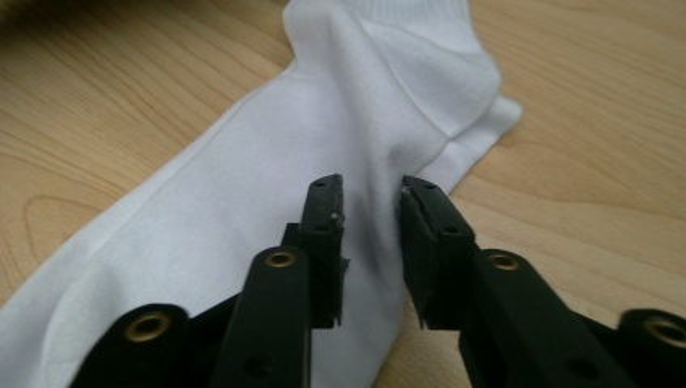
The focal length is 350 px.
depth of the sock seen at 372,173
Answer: 10.4 cm
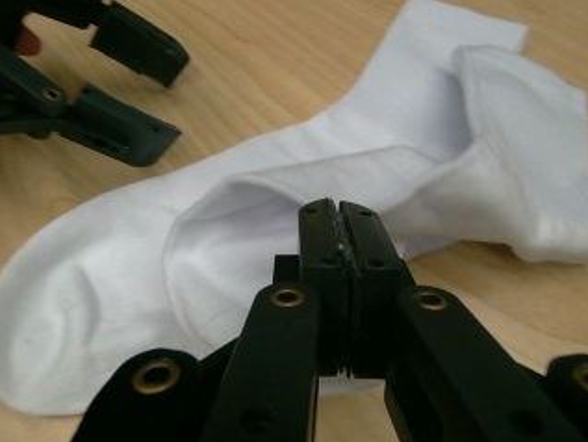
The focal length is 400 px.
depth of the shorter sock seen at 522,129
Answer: 17.2 cm
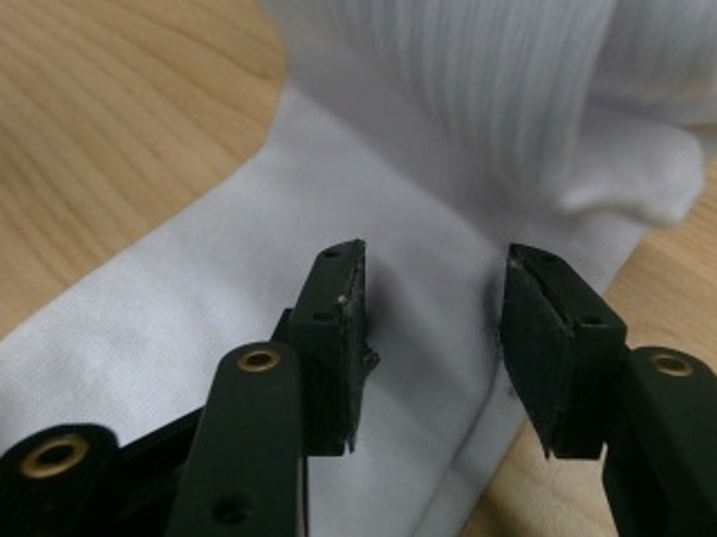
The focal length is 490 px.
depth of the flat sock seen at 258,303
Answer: 11.7 cm
